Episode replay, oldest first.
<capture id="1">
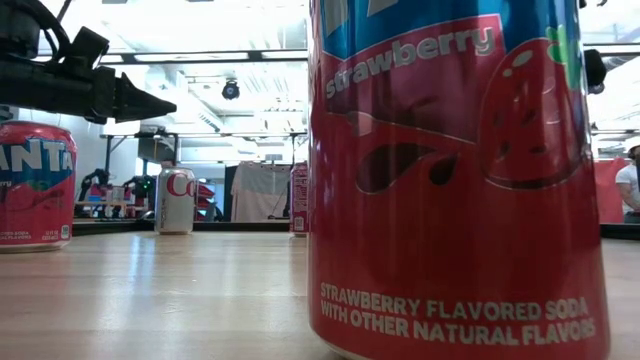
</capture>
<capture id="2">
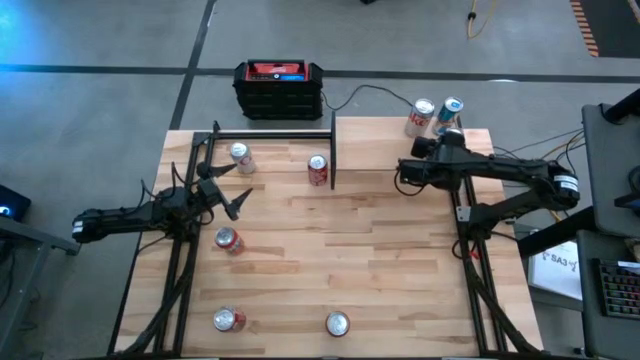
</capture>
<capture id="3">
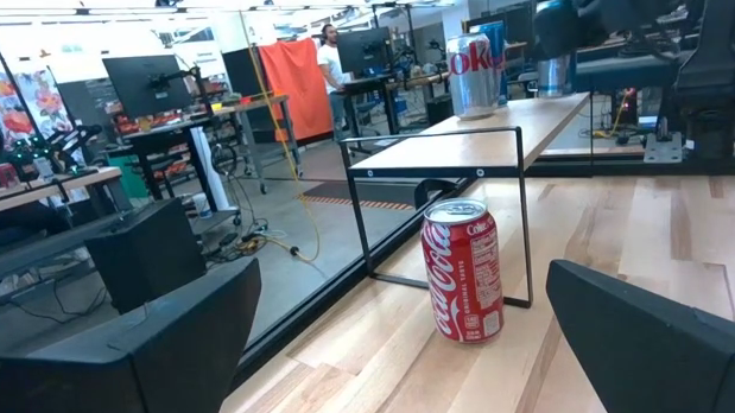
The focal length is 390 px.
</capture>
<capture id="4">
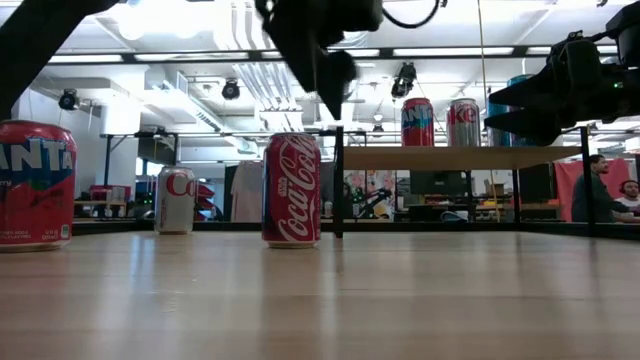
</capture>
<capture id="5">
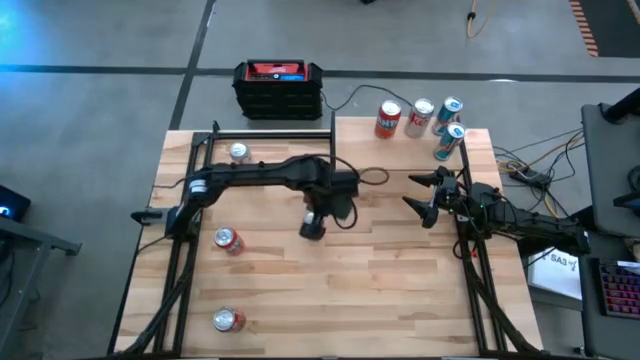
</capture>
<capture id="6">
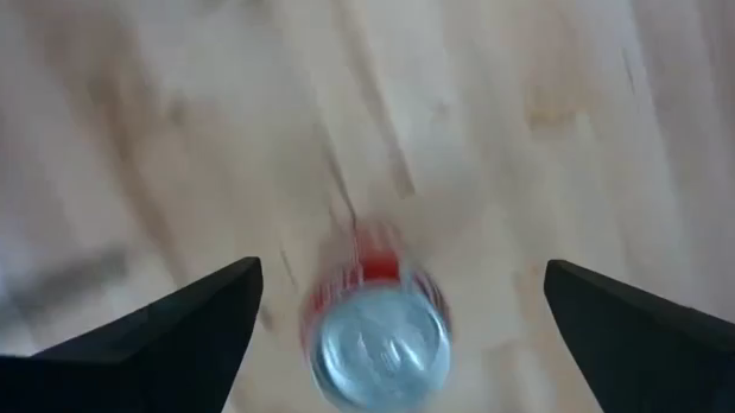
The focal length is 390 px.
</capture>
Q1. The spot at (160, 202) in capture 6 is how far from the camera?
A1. 25.7 centimeters

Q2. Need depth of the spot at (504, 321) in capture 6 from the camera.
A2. 27.8 centimeters

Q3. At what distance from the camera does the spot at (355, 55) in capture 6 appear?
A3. 24.7 centimeters

